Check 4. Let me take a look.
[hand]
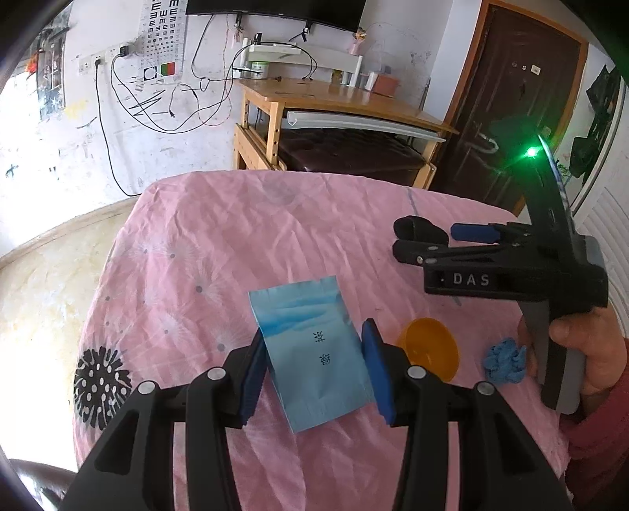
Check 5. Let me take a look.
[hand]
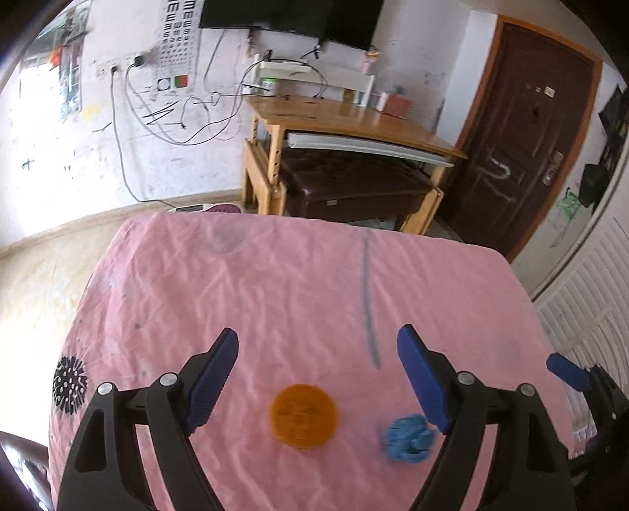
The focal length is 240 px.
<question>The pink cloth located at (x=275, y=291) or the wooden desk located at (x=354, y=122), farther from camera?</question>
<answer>wooden desk</answer>
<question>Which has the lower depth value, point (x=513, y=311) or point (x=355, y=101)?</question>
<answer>point (x=513, y=311)</answer>
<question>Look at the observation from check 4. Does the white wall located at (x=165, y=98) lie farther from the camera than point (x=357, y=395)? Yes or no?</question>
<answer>Yes.</answer>
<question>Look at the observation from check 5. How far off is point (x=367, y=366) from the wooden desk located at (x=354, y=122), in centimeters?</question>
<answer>99.8</answer>
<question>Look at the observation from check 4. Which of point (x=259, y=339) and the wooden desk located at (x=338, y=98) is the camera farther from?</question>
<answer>wooden desk located at (x=338, y=98)</answer>
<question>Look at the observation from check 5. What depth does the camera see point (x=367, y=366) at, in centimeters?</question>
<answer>17.3</answer>
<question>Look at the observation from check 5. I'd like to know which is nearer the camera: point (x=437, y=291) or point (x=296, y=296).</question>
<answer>point (x=296, y=296)</answer>
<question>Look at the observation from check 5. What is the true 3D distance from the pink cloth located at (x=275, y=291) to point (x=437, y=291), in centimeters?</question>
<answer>17.5</answer>
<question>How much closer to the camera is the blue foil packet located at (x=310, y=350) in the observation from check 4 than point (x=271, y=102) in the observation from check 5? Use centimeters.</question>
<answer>77.7</answer>
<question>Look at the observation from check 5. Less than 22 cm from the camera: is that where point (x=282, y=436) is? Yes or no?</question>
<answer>Yes.</answer>
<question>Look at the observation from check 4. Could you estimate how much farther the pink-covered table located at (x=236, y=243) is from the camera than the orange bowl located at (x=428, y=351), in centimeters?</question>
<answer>3.1</answer>
